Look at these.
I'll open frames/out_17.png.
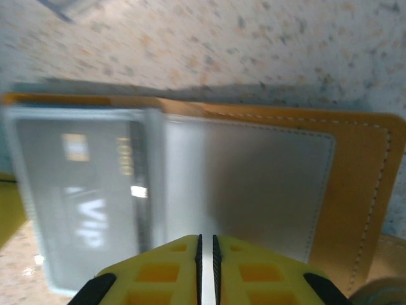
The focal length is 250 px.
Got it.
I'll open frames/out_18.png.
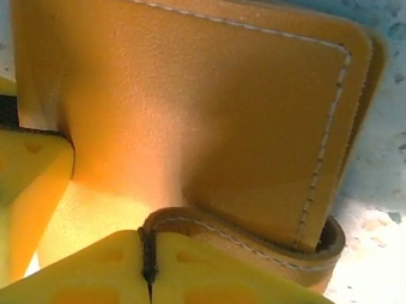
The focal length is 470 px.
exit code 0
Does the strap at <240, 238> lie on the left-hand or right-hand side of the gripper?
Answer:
right
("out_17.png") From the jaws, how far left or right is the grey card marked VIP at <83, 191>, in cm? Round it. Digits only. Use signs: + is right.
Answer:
-5
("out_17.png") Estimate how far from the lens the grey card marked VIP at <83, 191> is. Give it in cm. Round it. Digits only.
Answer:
10
